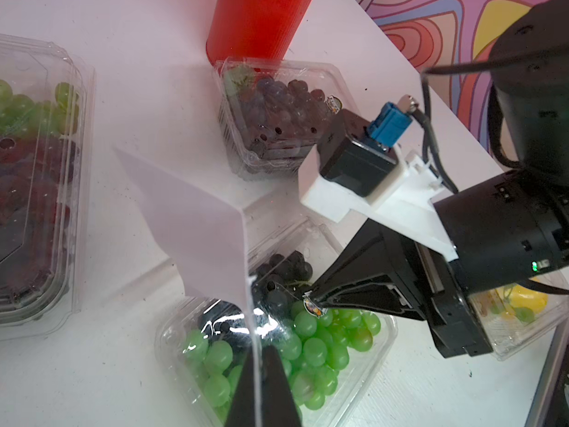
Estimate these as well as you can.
Prompt: How far does the small sticker at (314, 306) lie from the point of view of this shot, in millimeters? Reply in plain English.
Response: I'd say 265 mm.

Prompt: What's the distance from my viewpoint to the dark grape box at (275, 118), in millimeters? Reply in plain English.
Response: Close to 319 mm.

Prompt: camera to point (470, 341) distance pls
Measure in millimeters. Reply in plain English.
Response: 204 mm.

Prompt: If I'm looking through this camera, how far away is point (488, 15), in millimeters? Reply in plain English.
Response: 571 mm or so.

